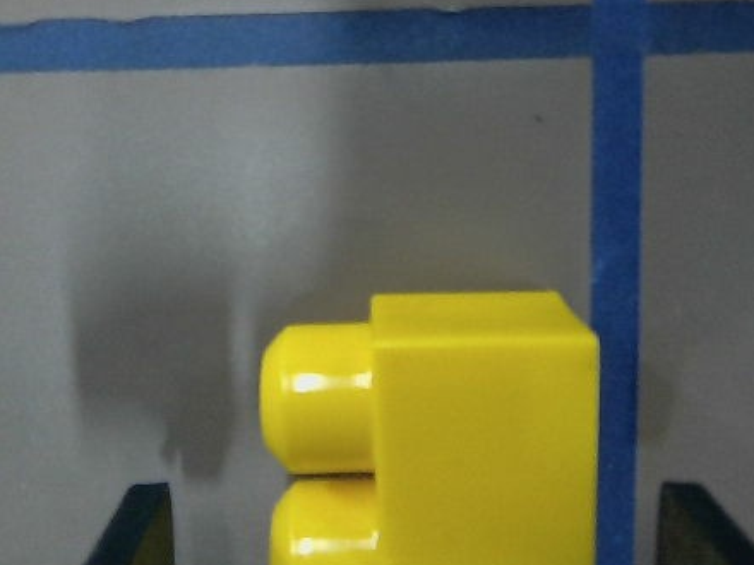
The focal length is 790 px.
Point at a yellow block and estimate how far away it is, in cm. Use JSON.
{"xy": [460, 396], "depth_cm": 13.5}
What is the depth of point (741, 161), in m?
0.160
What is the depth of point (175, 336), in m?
0.165
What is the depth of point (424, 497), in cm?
13.8
